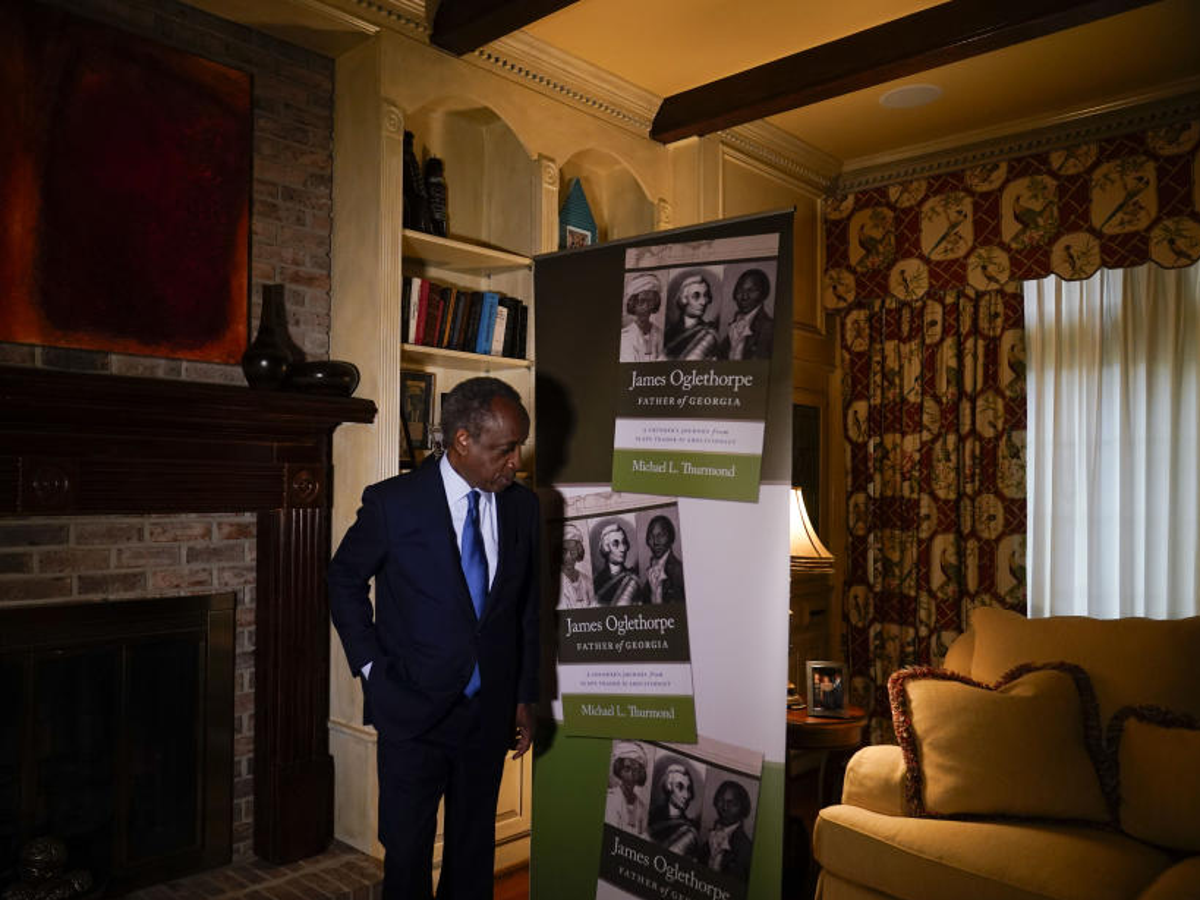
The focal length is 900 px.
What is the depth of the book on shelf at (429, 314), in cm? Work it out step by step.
Opposite edges: (436, 284), (425, 346)
True span ≈ 22.3 cm
Apparent span = √((436 - 425)² + (346 - 284)²) = 63 px
Distance from the camera = focal length × true span / apparent span = 900 × 22.3 / 63 = 318.6 cm
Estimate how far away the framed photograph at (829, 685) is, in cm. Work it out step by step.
Opposite edges: (825, 661), (825, 717)
True span ≈ 19.5 cm
Apparent span = 717 - 661 = 56 px
Distance from the camera = focal length × true span / apparent span = 900 × 19.5 / 56 = 313.4 cm
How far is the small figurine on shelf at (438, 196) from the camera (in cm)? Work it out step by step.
Opposite edges: (432, 156), (442, 236)
True span ≈ 29.2 cm
Apparent span = √((442 - 432)² + (236 - 156)²) = 81 px
Distance from the camera = focal length × true span / apparent span = 900 × 29.2 / 81 = 324.4 cm
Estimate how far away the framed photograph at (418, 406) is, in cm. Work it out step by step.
Opposite edges: (419, 370), (419, 449)
True span ≈ 29.4 cm
Apparent span = 449 - 370 = 79 px
Distance from the camera = focal length × true span / apparent span = 900 × 29.4 / 79 = 334.9 cm
